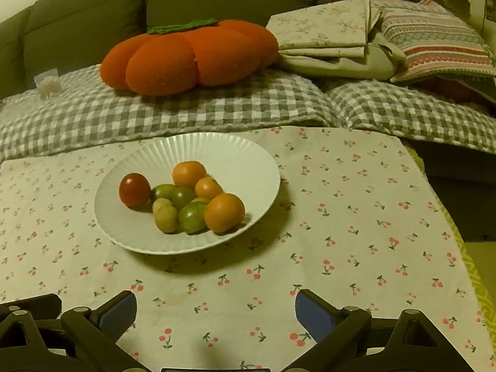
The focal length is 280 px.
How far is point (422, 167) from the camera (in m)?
0.378
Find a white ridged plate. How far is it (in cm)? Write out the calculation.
Pixel: (244, 168)
Endpoints: (94, 210), (279, 175)
Span in the image = √((279 − 94)² + (210 − 175)²) = 188 px
True span ≈ 20.4 cm
Depth = focal length × true span / span in the image = 280 × 20.4 / 188 = 30.4 cm
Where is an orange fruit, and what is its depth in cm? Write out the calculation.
Pixel: (225, 210)
Endpoints: (205, 222), (242, 202)
Span in the image = √((242 − 205)² + (222 − 202)²) = 42 px
True span ≈ 3.6 cm
Depth = focal length × true span / span in the image = 280 × 3.6 / 42 = 24.0 cm
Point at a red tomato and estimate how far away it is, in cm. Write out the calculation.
Pixel: (134, 187)
Endpoints: (122, 178), (146, 202)
Span in the image = √((146 − 122)² + (202 − 178)²) = 34 px
True span ≈ 3.7 cm
Depth = focal length × true span / span in the image = 280 × 3.7 / 34 = 30.5 cm
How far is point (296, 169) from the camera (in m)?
0.360
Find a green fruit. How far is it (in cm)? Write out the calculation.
Pixel: (192, 222)
Endpoints: (192, 202), (192, 233)
Span in the image = 233 − 202 = 31 px
True span ≈ 2.9 cm
Depth = focal length × true span / span in the image = 280 × 2.9 / 31 = 26.2 cm
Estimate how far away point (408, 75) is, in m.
0.412
